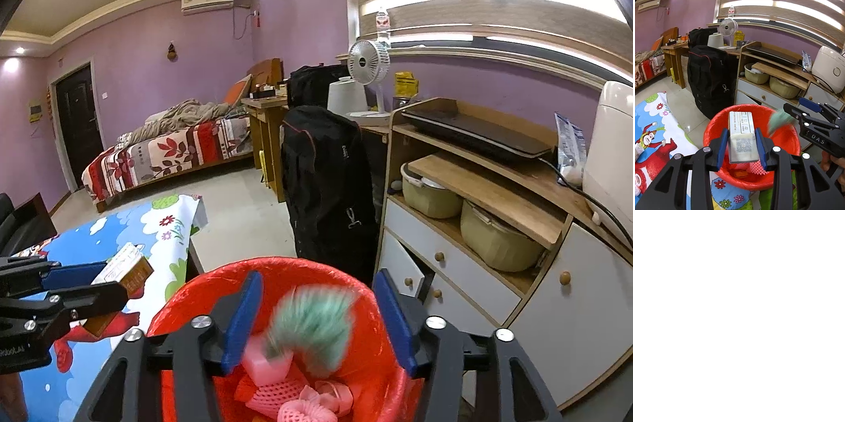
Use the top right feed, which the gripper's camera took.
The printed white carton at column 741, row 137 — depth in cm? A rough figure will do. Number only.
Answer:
11
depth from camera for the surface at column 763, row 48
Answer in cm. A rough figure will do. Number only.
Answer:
67
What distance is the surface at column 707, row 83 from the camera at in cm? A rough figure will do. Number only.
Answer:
74
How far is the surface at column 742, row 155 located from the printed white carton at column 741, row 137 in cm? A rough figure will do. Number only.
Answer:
2
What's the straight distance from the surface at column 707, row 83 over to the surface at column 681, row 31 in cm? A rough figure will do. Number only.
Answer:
168
